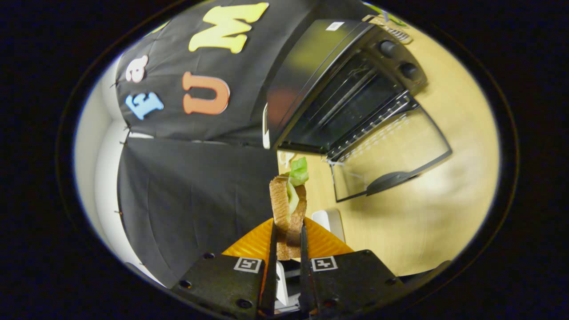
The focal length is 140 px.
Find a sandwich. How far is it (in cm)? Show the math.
Location: (295, 199)
Edge pixels: (272, 208), (306, 208)
Apparent size = 306 - 272 = 34 px
Physical size ≈ 3.1 cm
Distance = focal length × physical size / apparent size = 140 × 3.1 / 34 = 12.8 cm
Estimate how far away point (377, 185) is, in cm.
26.6
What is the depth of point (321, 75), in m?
0.155
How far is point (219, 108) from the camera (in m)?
0.669
